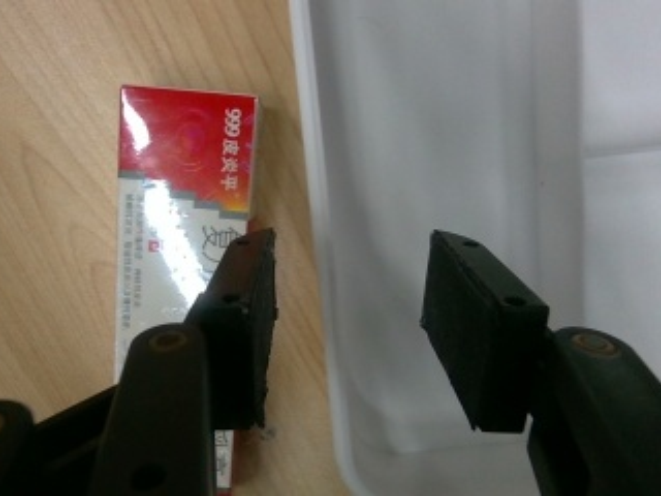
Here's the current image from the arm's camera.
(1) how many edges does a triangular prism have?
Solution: A triangular prism has 9 edges.
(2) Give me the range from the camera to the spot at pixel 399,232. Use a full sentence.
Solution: The spot at pixel 399,232 appears at a camera distance of 16.0 centimetres.
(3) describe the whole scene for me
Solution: Two black gripper fingers reach in from the bottom of the frame, open and not holding anything visible. Under the left one is a glossy red and white carton with Chinese text, lying on a light wood surface. A white tray takes up much of the right side.
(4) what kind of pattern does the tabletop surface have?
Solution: light wood grain
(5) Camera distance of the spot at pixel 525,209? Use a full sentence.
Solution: The camera depth at the spot at pixel 525,209 is 16.1 centimetres.
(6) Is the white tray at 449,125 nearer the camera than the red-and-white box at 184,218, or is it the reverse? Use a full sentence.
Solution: Of the two, the white tray at 449,125 and the red-and-white box at 184,218, the one nearest the camera is the red-and-white box.
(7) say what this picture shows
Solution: A black two-fingered gripper is over a wooden surface, with a red and white box on the left and a white plastic tray on the right.
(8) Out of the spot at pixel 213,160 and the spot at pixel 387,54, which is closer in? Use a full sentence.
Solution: For the spot at pixel 213,160 versus the spot at pixel 387,54, closer to the camera is the spot at pixel 213,160.
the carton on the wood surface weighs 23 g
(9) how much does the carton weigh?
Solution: The carton weighs 23 g.
